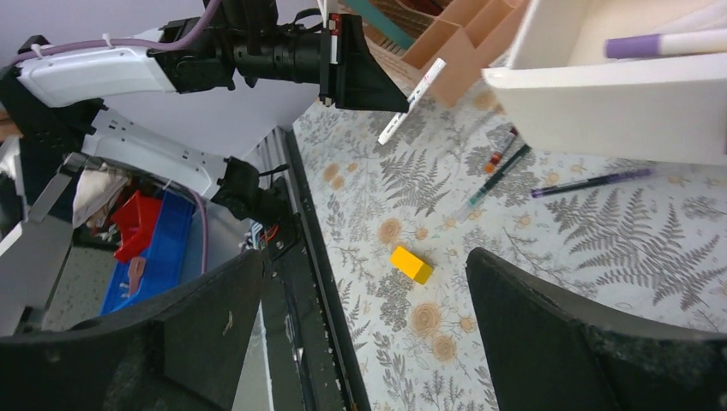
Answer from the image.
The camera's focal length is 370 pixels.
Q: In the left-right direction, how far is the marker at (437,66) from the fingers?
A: right 8.2 cm
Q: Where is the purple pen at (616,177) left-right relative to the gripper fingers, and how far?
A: right 25.4 cm
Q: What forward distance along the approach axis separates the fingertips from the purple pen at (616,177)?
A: 18.3 cm
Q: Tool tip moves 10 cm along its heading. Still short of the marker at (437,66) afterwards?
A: yes
